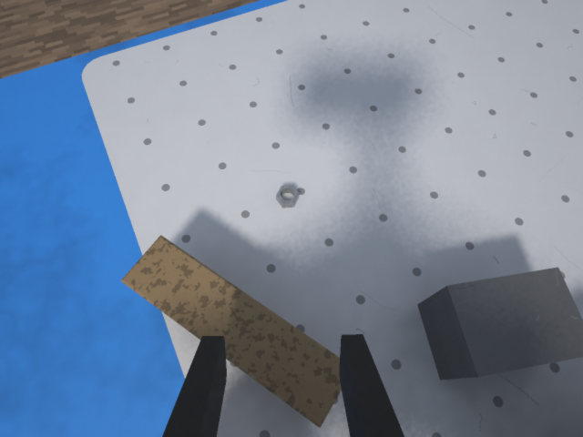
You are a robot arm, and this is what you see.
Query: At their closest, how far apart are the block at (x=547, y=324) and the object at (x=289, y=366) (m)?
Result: 0.040
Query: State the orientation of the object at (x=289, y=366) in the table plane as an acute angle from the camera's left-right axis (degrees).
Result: 34
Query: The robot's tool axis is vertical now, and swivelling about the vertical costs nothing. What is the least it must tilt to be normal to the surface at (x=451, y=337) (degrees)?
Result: 90
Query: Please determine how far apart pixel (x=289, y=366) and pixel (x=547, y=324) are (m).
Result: 0.091
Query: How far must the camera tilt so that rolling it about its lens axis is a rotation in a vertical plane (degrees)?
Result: 66
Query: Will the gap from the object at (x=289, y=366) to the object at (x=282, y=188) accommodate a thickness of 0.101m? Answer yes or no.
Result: no
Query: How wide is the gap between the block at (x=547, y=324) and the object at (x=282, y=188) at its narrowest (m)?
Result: 0.071
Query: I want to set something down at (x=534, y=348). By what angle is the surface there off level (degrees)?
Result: 0
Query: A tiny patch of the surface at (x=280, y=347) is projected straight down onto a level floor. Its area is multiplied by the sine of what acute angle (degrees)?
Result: 90
